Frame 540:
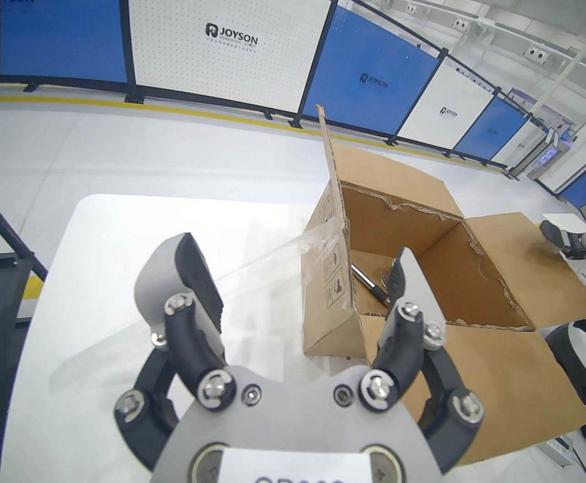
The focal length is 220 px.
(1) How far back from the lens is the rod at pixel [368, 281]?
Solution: about 1.4ft
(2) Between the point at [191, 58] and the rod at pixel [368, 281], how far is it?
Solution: about 7.1ft
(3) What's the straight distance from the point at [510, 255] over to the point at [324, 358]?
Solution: about 1.1ft
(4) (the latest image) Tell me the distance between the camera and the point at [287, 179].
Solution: about 5.5ft
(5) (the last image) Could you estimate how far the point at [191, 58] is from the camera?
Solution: about 5.3ft
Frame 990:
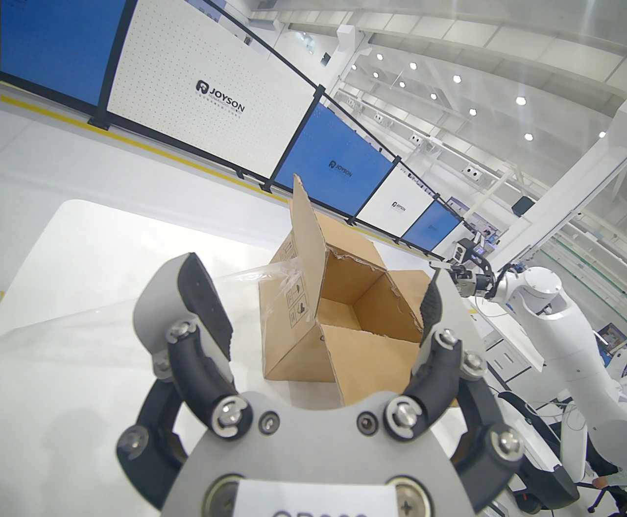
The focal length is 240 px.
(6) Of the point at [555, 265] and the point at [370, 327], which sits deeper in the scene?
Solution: the point at [555, 265]
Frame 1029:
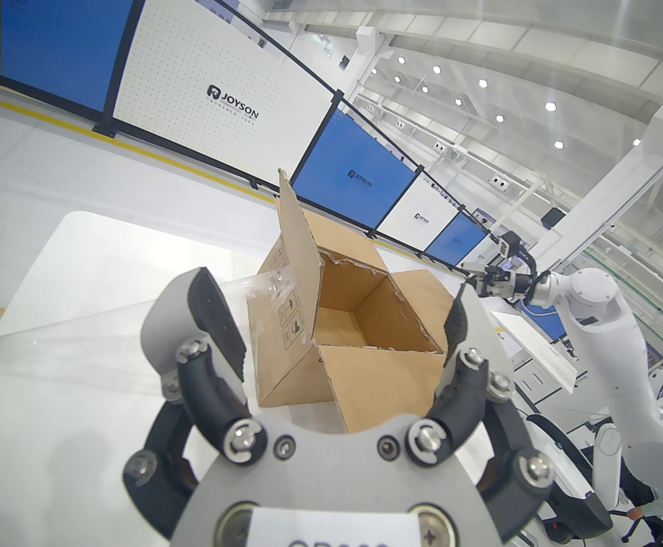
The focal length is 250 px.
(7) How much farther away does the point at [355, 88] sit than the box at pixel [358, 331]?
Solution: about 18.1ft
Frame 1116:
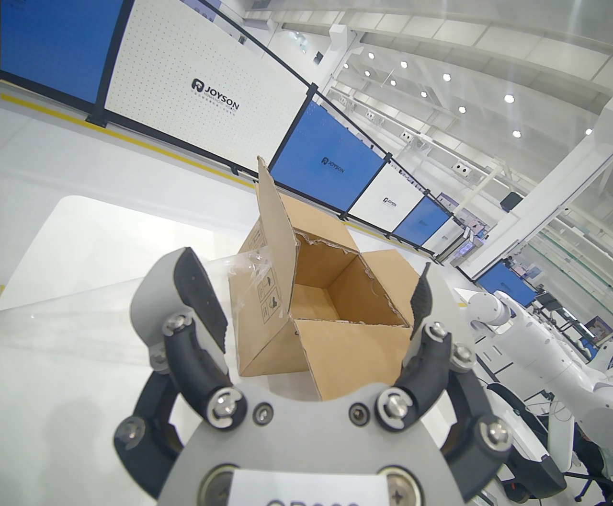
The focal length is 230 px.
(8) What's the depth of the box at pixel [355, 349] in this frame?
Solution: about 1.0ft
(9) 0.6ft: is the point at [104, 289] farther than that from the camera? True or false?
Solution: true
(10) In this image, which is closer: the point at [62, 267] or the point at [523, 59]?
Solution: the point at [62, 267]
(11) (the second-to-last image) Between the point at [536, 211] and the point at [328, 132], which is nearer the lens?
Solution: the point at [328, 132]
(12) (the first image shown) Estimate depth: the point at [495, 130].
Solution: about 10.0ft
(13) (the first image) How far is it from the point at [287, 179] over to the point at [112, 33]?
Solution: about 5.2ft
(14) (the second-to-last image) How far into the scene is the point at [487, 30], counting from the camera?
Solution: about 14.8ft
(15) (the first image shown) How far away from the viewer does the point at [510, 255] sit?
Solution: about 1.1ft
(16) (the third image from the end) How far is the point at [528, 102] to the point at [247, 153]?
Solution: about 20.1ft
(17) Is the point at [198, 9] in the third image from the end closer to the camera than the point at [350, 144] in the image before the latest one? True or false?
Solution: true
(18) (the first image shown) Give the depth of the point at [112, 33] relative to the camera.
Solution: about 4.5ft
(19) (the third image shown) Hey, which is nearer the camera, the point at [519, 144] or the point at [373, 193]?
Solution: the point at [373, 193]
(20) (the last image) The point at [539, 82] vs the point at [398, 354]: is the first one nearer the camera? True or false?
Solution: false
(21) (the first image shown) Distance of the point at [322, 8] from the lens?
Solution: about 5.2ft
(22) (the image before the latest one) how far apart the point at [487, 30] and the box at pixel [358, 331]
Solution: about 23.0ft
